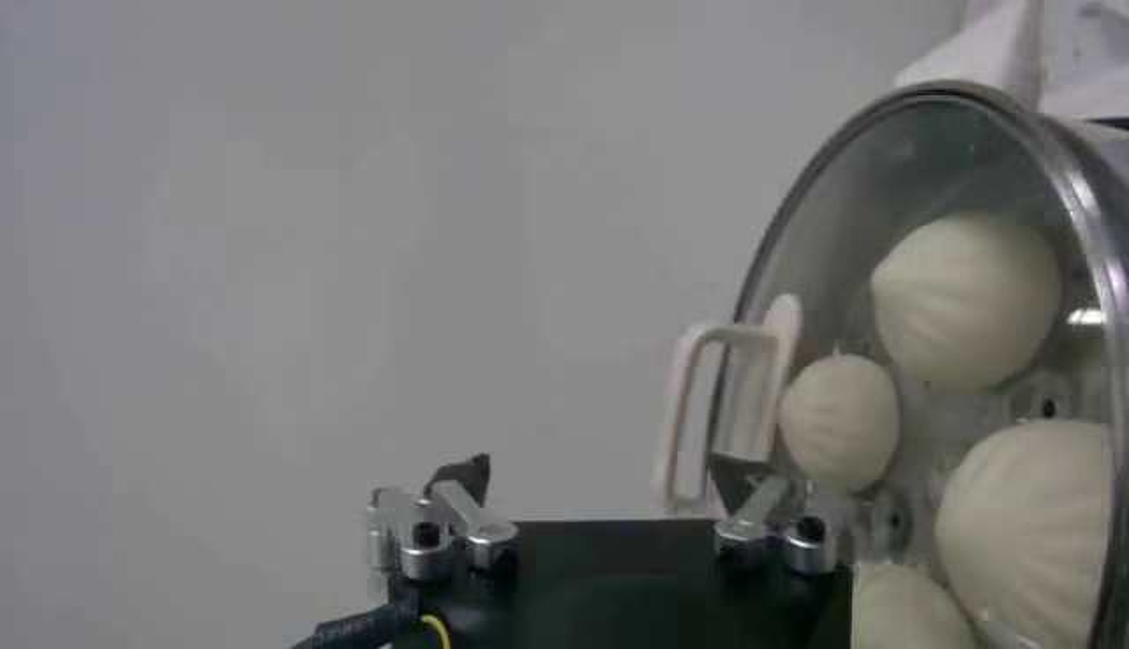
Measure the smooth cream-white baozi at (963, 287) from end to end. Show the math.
Real size ≈ 7.3 cm
Edge pixels: (937, 218), (1000, 381)
Size in pixels = √((1000 − 937)² + (381 − 218)²) = 175 px
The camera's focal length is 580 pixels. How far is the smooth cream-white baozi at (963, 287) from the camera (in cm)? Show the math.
Depth = focal length × real size ÷ size in pixels = 580 × 7.3 ÷ 175 = 24.2 cm
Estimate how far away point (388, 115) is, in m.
0.548
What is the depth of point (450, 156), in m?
0.551
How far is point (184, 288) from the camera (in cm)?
54.6
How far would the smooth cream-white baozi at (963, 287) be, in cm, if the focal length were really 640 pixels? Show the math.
Depth = focal length × real size ÷ size in pixels = 640 × 7.3 ÷ 175 = 26.7 cm
